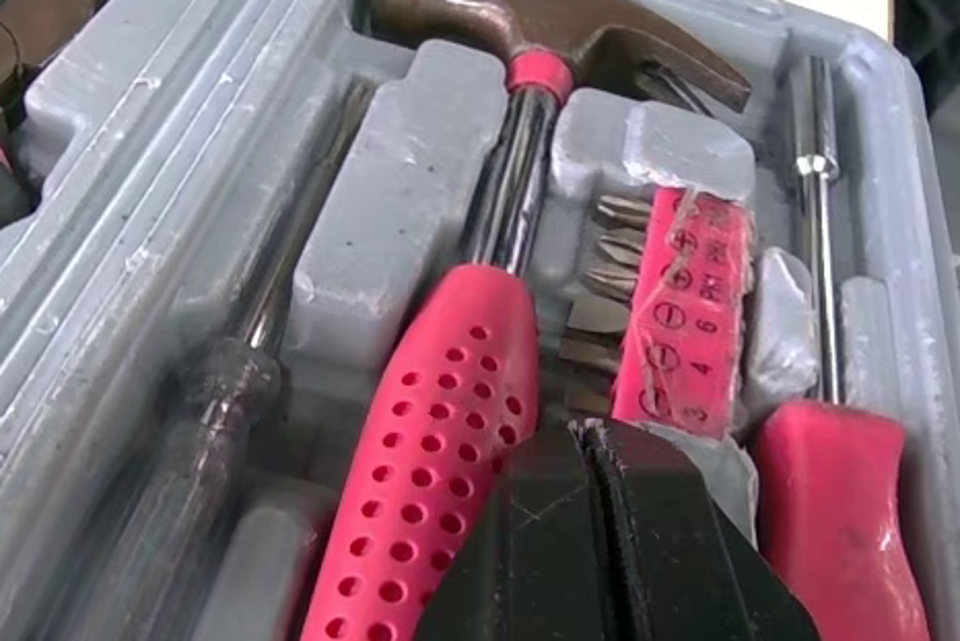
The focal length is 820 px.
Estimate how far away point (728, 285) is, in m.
0.122
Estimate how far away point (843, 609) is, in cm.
9.6
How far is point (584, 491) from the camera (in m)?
0.079
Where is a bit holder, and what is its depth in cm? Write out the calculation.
Location: (682, 283)
Endpoints: (632, 301), (741, 319)
Span in pixels = √((741 - 632)² + (319 - 301)²) = 110 px
Real span ≈ 1.7 cm
Depth = focal length × real span / span in pixels = 820 × 1.7 / 110 = 12.7 cm
